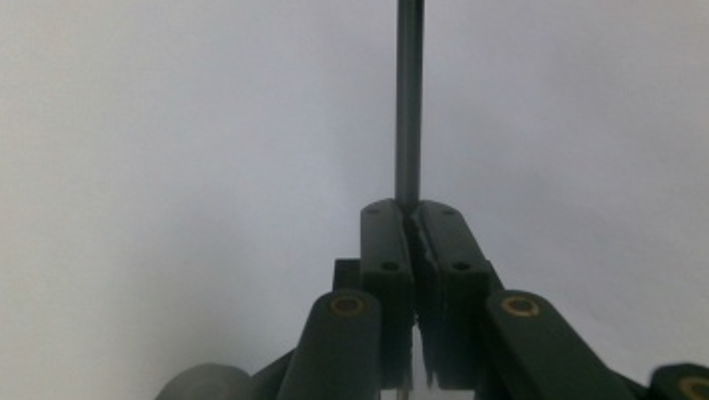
depth of the spot at column 703, row 161
Give it in centimetres. 13.7
how much further back is the spot at column 169, row 343 compared to the spot at column 319, row 383
Give it in centimetres. 10.0
Distance from camera to the spot at column 325, row 255: does it exceed 7 centimetres? Yes
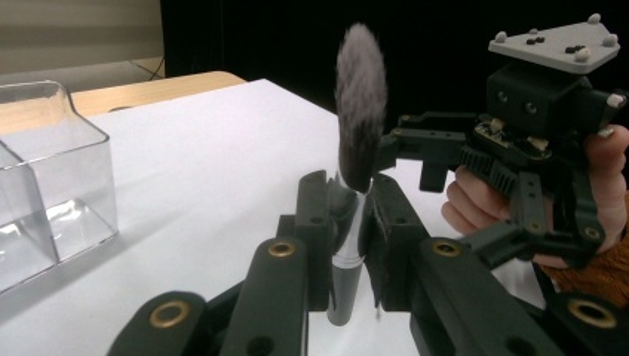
depth of the spot at column 104, row 51
Give it in centimetres. 140.8
how much further back is the spot at column 298, row 120 compared to the spot at column 482, row 195
Give it in centimetres. 28.5
Distance from camera to the spot at column 116, row 322: does it exceed 40 centimetres? No
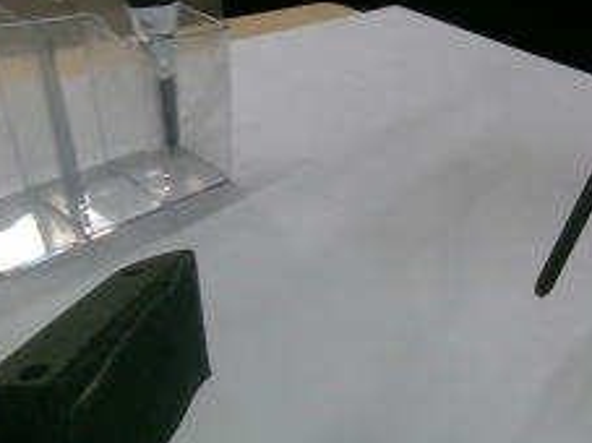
depth of the box seen at column 40, row 121
Give it in centimetres. 23.6
how much further back is the spot at column 186, row 235 compared to the spot at column 246, row 418
Give it in centimetres. 8.3
Distance from camera to the spot at column 63, row 76: does it exceed 50 centimetres? No
